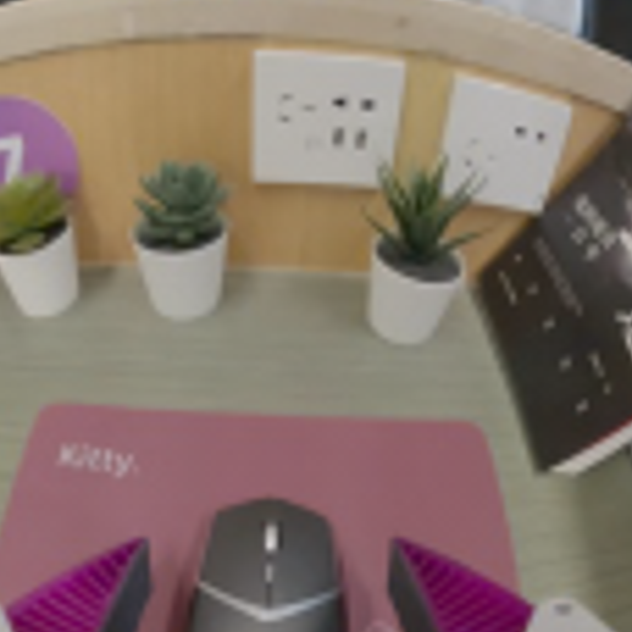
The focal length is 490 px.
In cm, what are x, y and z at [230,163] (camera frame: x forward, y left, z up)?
(30.6, 5.4, 10.1)

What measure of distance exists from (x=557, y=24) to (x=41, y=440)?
790 millimetres

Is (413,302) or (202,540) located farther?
(413,302)

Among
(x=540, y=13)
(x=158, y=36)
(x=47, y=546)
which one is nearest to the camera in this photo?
(x=47, y=546)

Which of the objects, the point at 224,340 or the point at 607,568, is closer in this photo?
the point at 607,568

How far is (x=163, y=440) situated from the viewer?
0.803 feet

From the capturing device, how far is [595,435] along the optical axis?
0.755ft

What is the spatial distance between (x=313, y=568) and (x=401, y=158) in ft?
0.812

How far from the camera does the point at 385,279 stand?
0.296m

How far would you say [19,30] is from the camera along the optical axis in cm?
22.2

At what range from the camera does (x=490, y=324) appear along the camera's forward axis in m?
0.342

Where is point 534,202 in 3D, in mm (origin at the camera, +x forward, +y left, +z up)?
(322, -161, 85)

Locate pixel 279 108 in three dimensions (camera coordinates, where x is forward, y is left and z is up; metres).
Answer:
(0.276, 0.019, 0.127)

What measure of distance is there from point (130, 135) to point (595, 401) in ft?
1.072

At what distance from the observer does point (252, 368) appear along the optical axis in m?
0.293

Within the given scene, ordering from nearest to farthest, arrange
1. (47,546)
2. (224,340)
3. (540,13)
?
(47,546) < (224,340) < (540,13)

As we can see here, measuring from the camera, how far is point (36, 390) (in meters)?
0.260

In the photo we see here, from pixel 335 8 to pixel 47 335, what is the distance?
0.279m

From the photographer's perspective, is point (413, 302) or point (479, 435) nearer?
point (479, 435)

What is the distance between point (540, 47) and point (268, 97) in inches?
7.11

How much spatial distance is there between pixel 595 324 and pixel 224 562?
9.48 inches

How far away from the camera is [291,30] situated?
0.815ft

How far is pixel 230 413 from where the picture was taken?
26.4 cm
